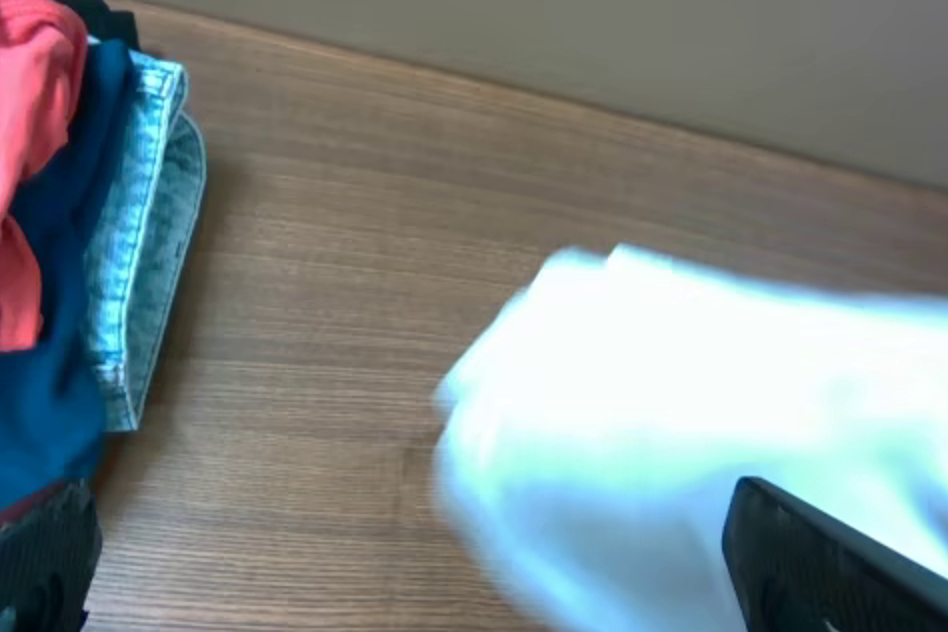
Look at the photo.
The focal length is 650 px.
Are the gripper's fingertips right or left of the grey-blue garment seen at (139,247) from this viewpoint?
Answer: right
Toward which side of the image, left or right, must the navy garment seen at (5,437) move to be horizontally centred?
Answer: right
Would the fingertips move past the navy garment seen at (5,437) with the gripper advancing 20cm? Return a boolean.
Answer: true
